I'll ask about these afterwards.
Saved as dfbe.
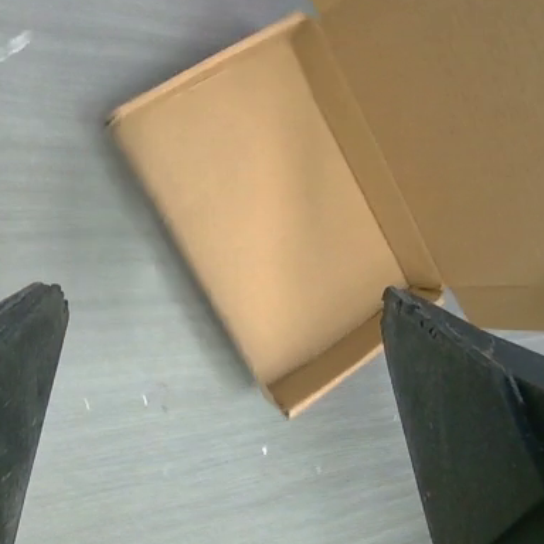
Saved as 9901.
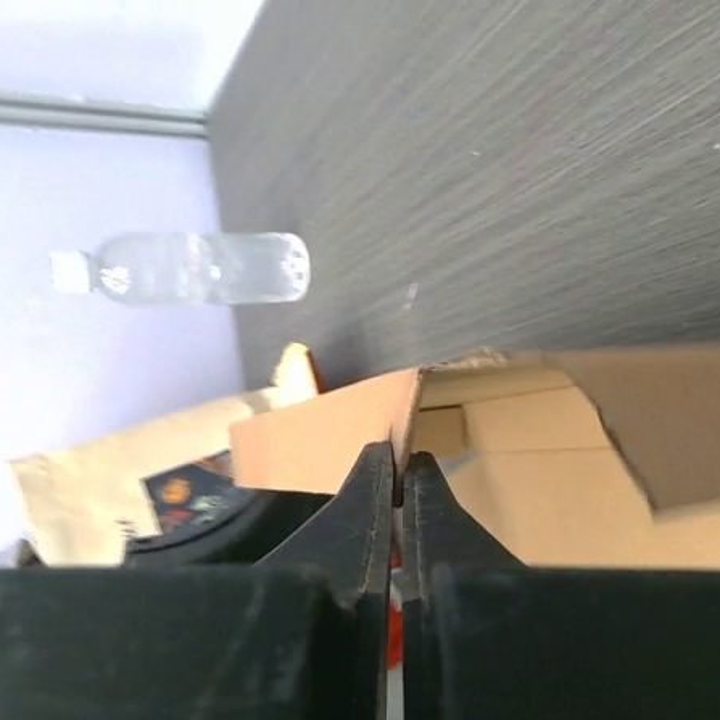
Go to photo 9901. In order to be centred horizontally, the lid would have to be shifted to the right.
